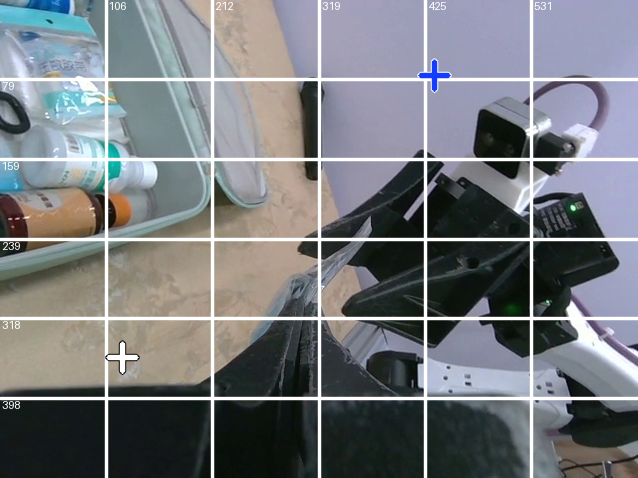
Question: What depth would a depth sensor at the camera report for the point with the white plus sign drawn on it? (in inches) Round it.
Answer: 13 in

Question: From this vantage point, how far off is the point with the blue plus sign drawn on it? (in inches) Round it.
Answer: 29 in

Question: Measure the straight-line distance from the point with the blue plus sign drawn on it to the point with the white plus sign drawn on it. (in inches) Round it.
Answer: 28 in

